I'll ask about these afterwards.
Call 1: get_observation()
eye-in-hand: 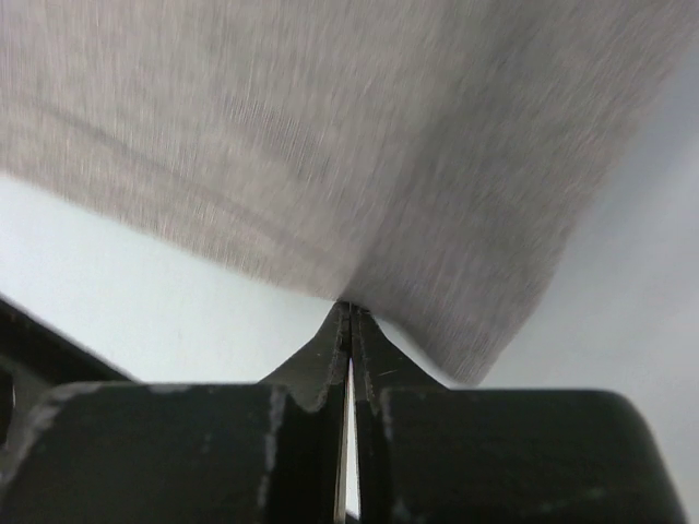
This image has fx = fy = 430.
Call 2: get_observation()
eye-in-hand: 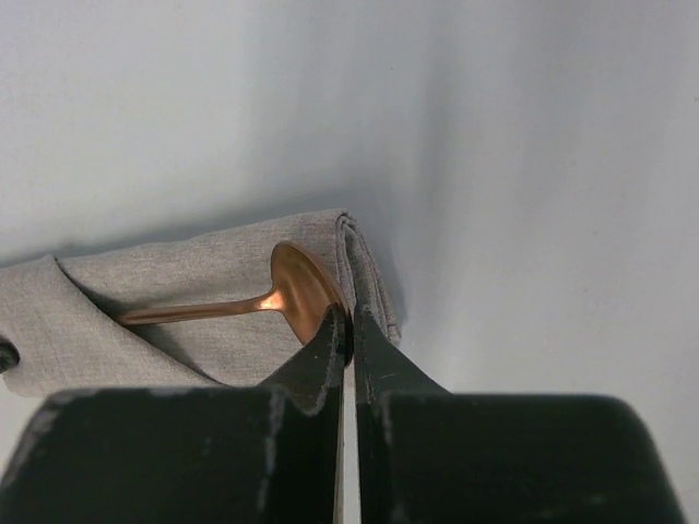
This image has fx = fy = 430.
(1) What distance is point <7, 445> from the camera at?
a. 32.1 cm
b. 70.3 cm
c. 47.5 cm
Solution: a. 32.1 cm
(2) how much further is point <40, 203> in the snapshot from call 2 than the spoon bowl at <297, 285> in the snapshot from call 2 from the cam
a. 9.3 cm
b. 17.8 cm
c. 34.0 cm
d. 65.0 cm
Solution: a. 9.3 cm
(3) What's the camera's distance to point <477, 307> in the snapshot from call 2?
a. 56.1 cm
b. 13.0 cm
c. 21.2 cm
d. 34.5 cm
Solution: c. 21.2 cm
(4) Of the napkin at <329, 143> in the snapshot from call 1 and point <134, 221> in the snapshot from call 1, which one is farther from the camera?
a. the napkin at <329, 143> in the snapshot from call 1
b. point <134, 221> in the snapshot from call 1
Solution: b. point <134, 221> in the snapshot from call 1
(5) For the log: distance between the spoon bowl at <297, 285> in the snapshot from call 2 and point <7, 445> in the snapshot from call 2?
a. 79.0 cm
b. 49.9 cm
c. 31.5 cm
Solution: c. 31.5 cm
